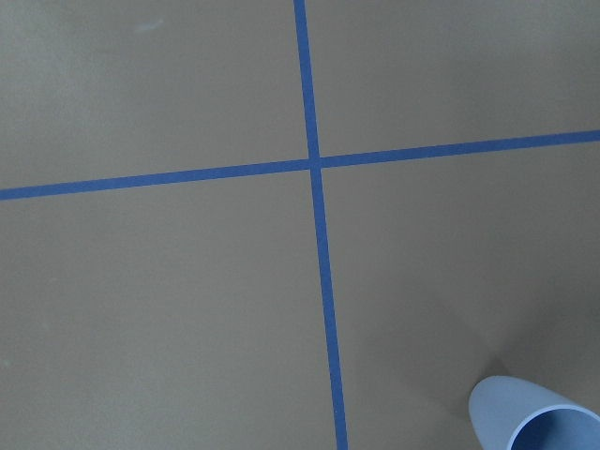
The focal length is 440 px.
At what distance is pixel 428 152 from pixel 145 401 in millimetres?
348

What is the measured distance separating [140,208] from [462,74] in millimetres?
322

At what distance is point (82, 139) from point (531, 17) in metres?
0.43

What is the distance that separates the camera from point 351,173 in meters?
0.40

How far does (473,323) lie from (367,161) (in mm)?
177

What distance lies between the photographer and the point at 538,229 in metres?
0.40

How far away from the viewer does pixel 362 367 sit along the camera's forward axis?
398 millimetres

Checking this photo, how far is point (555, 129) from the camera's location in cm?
39.6

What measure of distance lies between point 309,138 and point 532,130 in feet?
0.67

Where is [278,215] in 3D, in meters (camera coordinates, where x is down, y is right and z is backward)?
(-0.011, -0.020, -0.402)

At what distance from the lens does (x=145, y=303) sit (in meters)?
0.41

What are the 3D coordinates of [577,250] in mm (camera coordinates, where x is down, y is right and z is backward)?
(21, 250, -394)

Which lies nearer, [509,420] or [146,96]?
[509,420]

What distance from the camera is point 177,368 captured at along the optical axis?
1.323ft

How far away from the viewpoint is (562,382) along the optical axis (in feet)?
1.29

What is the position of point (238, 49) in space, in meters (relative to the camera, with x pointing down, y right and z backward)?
(-0.166, -0.057, -0.405)

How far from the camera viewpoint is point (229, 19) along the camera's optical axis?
1.331 feet

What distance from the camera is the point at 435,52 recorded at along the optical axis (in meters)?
0.40

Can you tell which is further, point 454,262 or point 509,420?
point 454,262

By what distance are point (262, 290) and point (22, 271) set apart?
0.23 meters

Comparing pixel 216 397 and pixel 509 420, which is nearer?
pixel 509 420
